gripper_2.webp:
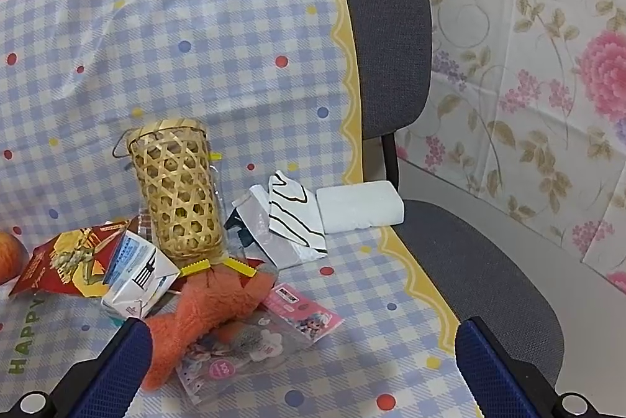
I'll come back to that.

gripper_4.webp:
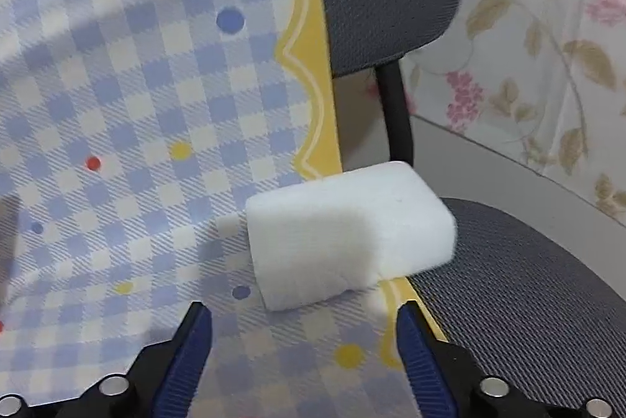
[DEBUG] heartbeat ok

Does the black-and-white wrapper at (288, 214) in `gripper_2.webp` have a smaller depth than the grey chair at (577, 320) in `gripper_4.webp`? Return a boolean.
false
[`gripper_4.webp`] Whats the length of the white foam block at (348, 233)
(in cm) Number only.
10.4
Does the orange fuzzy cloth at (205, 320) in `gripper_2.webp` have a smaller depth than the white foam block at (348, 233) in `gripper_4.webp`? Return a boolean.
false
